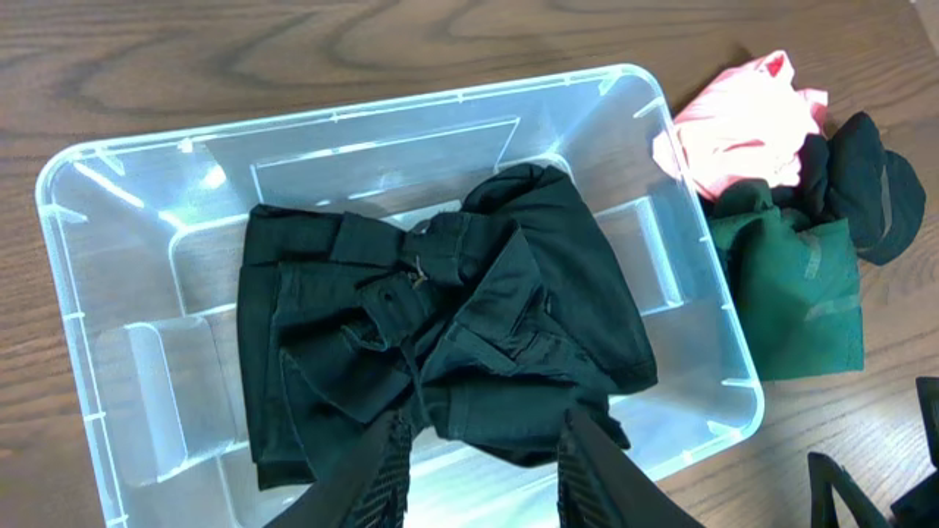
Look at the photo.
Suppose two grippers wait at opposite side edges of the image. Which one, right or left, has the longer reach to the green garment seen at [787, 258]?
left
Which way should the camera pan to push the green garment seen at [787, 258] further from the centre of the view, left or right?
left
